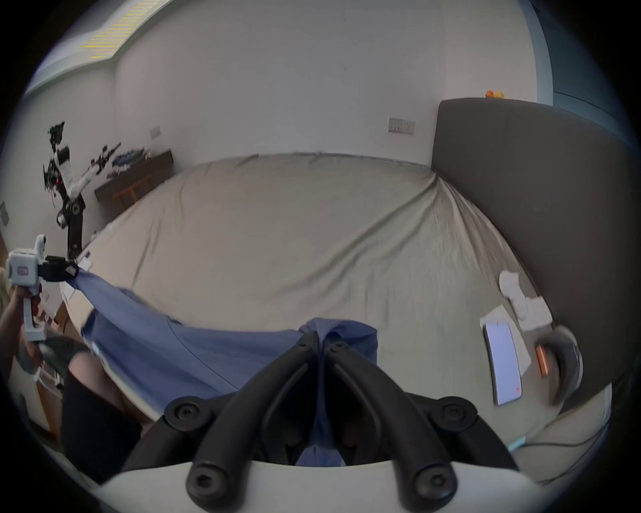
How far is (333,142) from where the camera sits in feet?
3.84

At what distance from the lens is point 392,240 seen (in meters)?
0.46

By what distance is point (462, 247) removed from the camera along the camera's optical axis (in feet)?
1.41

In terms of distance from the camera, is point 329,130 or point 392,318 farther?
point 329,130

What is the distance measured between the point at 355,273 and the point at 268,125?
1.31 meters

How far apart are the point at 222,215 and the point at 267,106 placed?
1.02m

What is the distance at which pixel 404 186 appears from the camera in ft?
2.48

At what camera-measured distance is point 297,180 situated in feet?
2.63

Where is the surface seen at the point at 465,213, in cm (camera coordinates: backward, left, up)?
(-58.1, -56.1, 16.6)

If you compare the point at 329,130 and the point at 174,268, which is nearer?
the point at 174,268

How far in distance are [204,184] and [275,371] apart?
111.0 centimetres

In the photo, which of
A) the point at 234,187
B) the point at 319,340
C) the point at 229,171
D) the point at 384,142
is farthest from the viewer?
the point at 384,142

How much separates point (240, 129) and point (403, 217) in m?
1.35

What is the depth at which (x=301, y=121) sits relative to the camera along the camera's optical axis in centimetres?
109.1

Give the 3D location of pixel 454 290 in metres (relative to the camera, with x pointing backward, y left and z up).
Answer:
(-0.329, -0.280, -0.070)

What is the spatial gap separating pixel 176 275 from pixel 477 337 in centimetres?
65.9

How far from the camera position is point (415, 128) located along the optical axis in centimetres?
99.3

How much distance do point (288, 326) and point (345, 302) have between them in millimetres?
107

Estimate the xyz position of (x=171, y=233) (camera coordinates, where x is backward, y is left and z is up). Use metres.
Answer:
(-0.522, 0.511, 0.081)

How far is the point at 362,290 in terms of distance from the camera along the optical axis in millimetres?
345

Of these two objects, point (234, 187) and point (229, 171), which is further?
point (229, 171)

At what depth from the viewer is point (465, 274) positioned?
359mm

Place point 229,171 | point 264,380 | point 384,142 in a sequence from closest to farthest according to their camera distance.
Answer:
point 264,380, point 229,171, point 384,142
